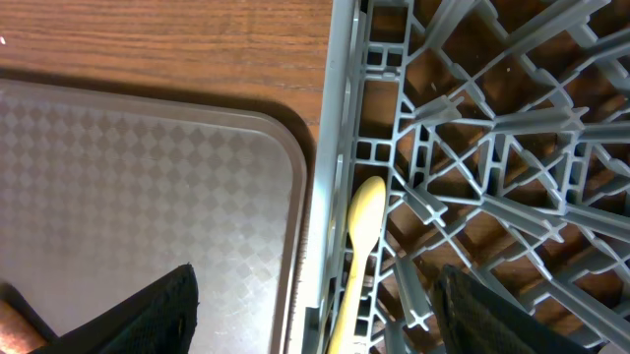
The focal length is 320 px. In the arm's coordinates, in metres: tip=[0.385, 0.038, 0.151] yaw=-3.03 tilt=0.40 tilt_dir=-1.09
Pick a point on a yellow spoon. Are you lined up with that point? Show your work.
Yellow spoon: pixel (366, 211)
Going straight down, the gripper lands at: (331, 238)
Error right in the picture: about 0.017 m
Error up in the picture: about 0.003 m
Picture right, in the arm's axes = (cos(yaw), sin(yaw)) = (cos(-3.03), sin(-3.03)) = (-0.994, -0.111)
Picture up, in the arm's axes = (-sin(yaw), cos(yaw)) = (0.111, -0.994)
Move = error right * picture right + error up * picture up = 0.017 * (-0.994, -0.111) + 0.003 * (0.111, -0.994) = (-0.017, -0.005) m
New position = tip + move = (0.385, 0.038) + (-0.017, -0.005) = (0.368, 0.033) m
Length of the move = sqrt((-0.017)^2 + (-0.005)^2) = 0.018 m
Lined up (within 0.02 m)? 0.018 < 0.02, so yes
